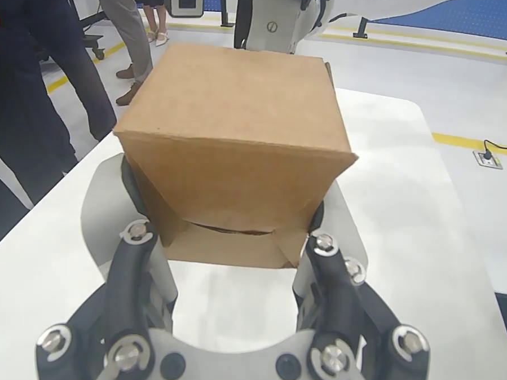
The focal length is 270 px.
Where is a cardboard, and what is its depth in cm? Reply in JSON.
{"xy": [236, 146], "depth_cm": 8.7}
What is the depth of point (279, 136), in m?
0.088
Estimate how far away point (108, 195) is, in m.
0.096
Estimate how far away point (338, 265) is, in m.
0.082
